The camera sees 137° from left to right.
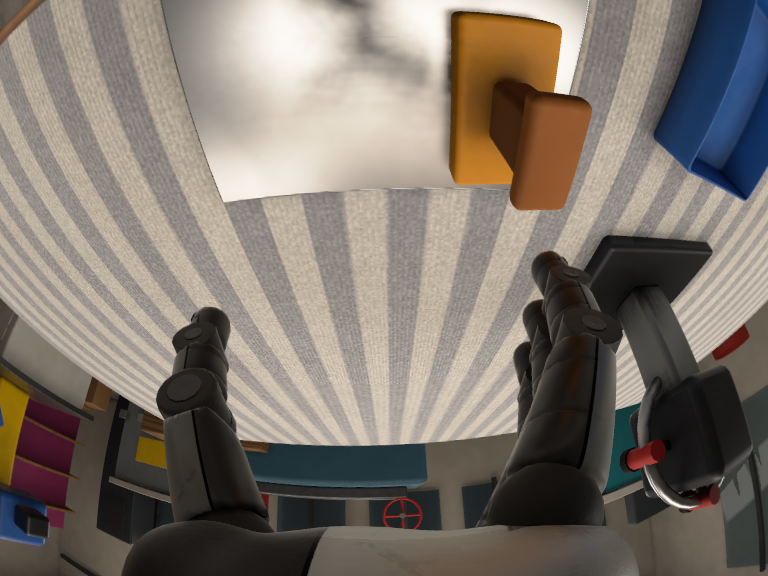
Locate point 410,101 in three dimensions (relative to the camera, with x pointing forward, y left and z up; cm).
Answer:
(20.3, -1.9, 13.4)

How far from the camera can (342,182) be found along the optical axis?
0.258 metres

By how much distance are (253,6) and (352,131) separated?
0.121m

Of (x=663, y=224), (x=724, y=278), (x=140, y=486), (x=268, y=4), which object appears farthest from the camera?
(x=140, y=486)

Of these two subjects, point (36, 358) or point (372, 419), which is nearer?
point (372, 419)

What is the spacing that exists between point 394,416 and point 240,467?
2.794 feet

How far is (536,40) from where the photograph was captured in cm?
14.0

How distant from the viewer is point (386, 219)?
0.307m

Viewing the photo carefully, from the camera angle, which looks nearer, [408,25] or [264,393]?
[408,25]

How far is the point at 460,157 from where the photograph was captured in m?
0.213

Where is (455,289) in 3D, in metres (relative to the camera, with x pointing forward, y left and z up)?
(0.399, -0.091, -0.002)

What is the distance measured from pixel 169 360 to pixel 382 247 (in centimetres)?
54.4

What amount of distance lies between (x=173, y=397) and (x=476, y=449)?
4571mm

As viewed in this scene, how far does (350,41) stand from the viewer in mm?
166

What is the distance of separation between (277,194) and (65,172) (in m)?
0.268

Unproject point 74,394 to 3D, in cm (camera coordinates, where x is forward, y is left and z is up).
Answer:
(193.9, 299.4, -103.0)

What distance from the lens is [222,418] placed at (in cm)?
8.5

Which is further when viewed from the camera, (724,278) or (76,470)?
(76,470)

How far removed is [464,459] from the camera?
3.797m

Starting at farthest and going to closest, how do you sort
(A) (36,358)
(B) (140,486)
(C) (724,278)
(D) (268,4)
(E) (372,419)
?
(B) (140,486) > (A) (36,358) > (E) (372,419) > (C) (724,278) > (D) (268,4)

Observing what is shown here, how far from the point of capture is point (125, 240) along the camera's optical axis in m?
0.301

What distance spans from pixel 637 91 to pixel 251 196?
0.365m

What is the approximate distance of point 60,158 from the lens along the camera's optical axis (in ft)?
0.646
